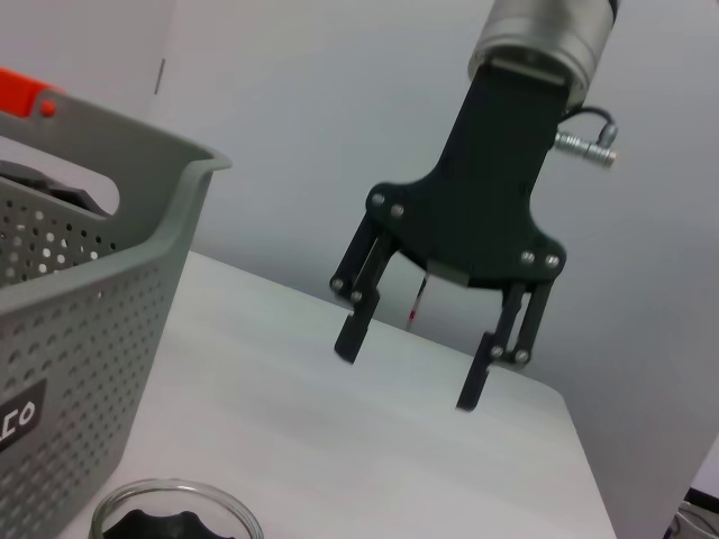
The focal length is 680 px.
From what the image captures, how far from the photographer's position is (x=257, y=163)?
2.795 feet

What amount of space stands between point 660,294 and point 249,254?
499 millimetres

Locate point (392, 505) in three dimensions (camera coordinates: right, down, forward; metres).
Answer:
(0.028, 0.155, 0.460)

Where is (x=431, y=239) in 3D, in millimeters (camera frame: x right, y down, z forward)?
(36, -15, 303)

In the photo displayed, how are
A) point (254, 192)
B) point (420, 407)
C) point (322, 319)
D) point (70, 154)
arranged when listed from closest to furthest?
1. point (70, 154)
2. point (420, 407)
3. point (322, 319)
4. point (254, 192)

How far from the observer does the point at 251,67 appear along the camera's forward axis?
2.707ft

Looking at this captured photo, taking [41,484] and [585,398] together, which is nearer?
[41,484]

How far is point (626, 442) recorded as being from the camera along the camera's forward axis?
85.2 centimetres

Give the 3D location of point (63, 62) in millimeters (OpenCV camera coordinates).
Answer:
(-327, -241, 787)

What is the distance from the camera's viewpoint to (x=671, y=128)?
0.77 meters

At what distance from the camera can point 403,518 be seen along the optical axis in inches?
17.72

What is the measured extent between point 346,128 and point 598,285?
1.166ft

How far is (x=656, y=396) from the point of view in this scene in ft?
2.73

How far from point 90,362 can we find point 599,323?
676mm

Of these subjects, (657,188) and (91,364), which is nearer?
(91,364)

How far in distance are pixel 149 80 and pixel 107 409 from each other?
1.962ft

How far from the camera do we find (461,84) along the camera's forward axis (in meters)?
0.81

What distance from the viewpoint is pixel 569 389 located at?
850mm

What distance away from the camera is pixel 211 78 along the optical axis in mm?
832

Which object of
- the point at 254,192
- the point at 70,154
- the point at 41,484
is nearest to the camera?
the point at 41,484

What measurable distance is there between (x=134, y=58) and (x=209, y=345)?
406mm

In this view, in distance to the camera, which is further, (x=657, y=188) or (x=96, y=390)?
(x=657, y=188)

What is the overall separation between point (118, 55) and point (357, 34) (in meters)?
0.28
